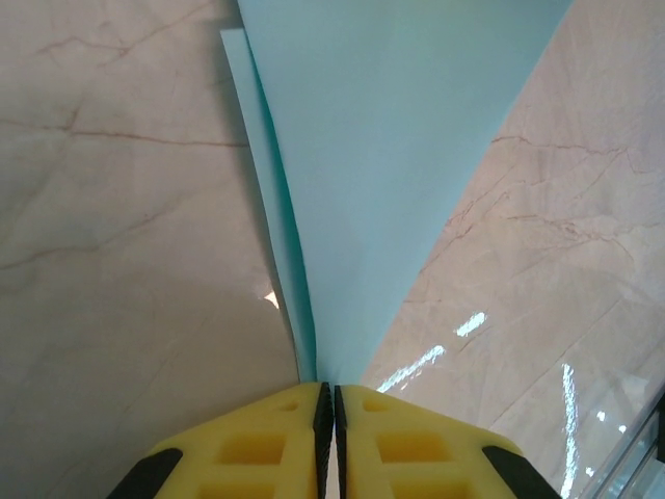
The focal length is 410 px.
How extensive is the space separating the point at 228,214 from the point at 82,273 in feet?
0.082

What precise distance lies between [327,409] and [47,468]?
4.9 centimetres

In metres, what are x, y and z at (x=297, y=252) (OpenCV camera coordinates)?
(-0.006, 0.000, 0.084)

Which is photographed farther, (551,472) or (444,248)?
(551,472)

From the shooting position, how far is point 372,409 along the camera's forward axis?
77mm

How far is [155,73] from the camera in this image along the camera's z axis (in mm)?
63

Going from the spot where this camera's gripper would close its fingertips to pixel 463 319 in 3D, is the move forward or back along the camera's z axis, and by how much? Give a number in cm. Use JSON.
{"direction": "forward", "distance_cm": 2.8}

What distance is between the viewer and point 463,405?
0.129 meters

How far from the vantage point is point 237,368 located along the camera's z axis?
0.263ft

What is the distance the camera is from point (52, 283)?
60 mm

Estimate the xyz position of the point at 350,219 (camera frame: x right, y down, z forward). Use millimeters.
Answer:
(5, -7, 90)

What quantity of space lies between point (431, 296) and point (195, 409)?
0.214 feet

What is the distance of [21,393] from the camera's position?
6.0cm

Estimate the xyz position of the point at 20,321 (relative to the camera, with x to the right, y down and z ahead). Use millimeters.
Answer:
(-44, 10, 59)

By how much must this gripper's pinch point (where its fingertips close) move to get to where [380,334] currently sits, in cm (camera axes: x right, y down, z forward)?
(1.3, -1.4, 0.9)

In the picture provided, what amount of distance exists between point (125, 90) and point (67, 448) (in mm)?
57

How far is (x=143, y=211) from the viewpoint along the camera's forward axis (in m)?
0.066

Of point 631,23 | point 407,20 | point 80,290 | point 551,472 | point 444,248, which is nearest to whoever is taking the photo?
point 80,290

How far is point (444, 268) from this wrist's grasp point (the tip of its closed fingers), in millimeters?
47

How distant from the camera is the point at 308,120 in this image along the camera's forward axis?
3.14 inches

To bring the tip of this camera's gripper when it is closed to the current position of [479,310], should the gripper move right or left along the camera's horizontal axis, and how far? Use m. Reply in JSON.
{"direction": "right", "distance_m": 0.046}

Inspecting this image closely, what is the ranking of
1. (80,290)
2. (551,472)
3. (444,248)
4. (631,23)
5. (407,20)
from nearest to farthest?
(80,290) → (407,20) → (444,248) → (631,23) → (551,472)

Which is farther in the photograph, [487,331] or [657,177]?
[657,177]

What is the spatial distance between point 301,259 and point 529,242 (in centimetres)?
8.8

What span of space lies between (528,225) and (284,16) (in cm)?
10.0

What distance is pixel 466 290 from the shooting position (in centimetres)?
11.9

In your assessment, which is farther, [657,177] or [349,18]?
[657,177]
